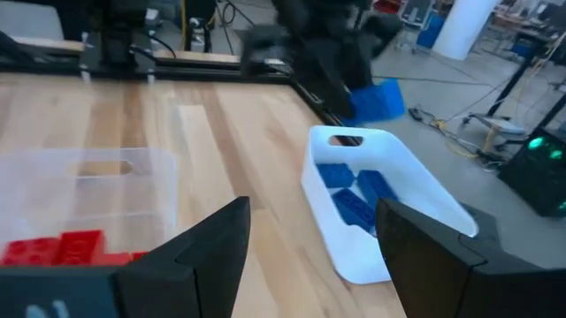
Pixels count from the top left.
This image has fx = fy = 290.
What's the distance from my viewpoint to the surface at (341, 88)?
27.8 centimeters
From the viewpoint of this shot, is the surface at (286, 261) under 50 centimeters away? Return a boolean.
true
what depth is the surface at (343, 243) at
28.8 centimeters
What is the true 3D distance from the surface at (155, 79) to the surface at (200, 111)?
14.3 centimeters
